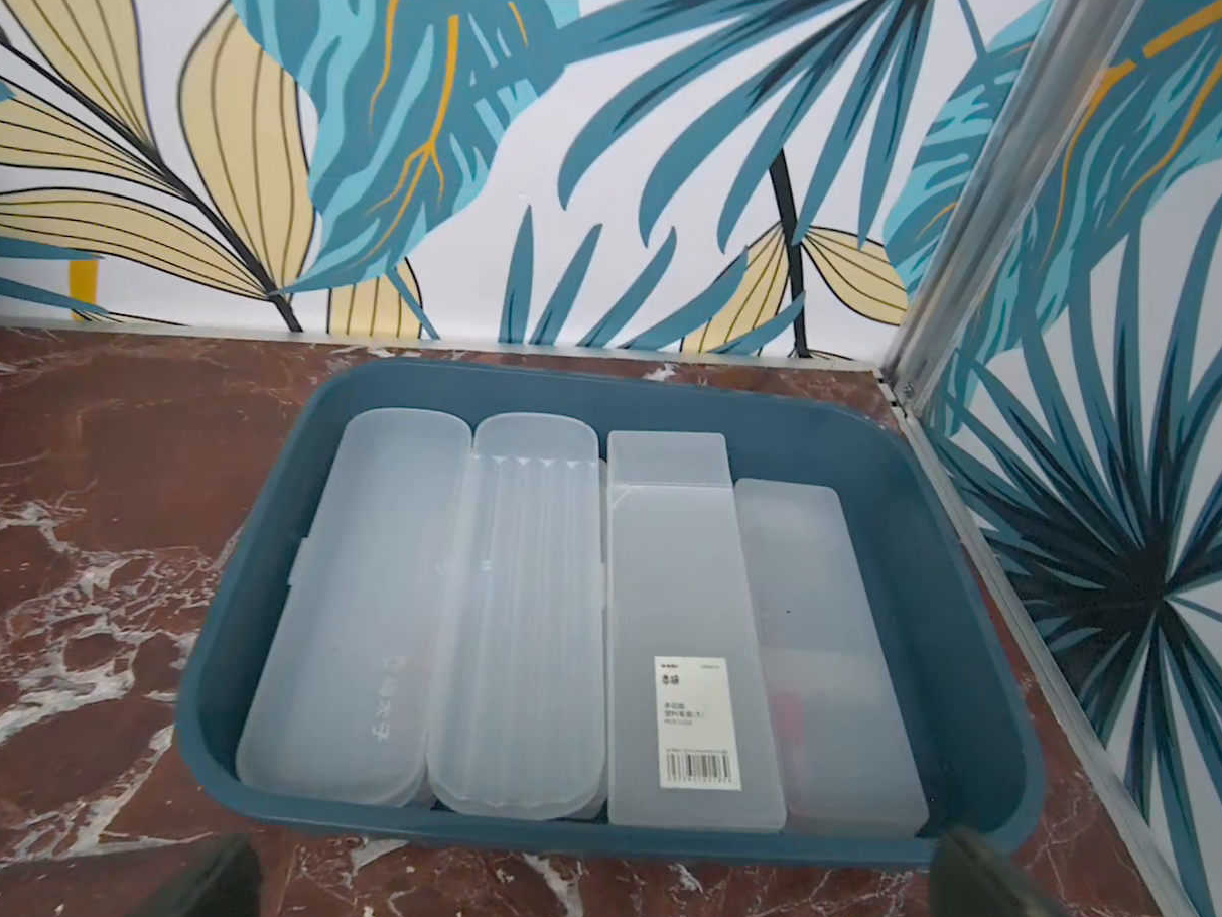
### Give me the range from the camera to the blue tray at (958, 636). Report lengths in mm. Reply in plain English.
Looking through the camera, the blue tray at (958, 636) is about 335 mm away.

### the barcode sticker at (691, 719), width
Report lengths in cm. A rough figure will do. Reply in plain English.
From the image, the width of the barcode sticker at (691, 719) is estimated at 3 cm.

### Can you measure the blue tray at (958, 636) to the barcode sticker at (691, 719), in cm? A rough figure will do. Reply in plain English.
Measured in 3D, the distance from the blue tray at (958, 636) to the barcode sticker at (691, 719) is 15 cm.

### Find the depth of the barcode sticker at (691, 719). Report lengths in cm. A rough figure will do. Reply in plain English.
From the lens, the barcode sticker at (691, 719) is about 29 cm away.

